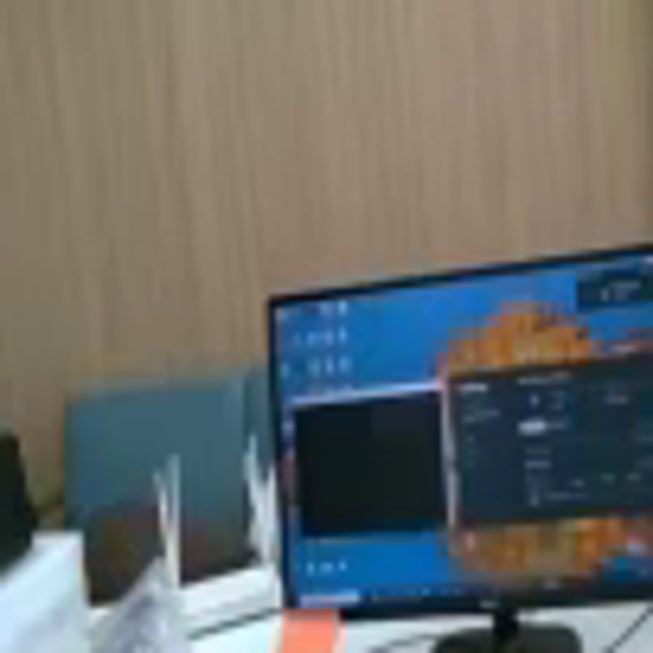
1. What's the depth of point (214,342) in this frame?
3.00 m.
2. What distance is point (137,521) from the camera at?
2.13 m.
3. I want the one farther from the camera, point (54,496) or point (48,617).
Point (54,496).
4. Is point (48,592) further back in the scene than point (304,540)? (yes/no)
Yes.
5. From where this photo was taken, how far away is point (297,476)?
1.17 m.
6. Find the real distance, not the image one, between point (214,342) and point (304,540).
1.87 m.
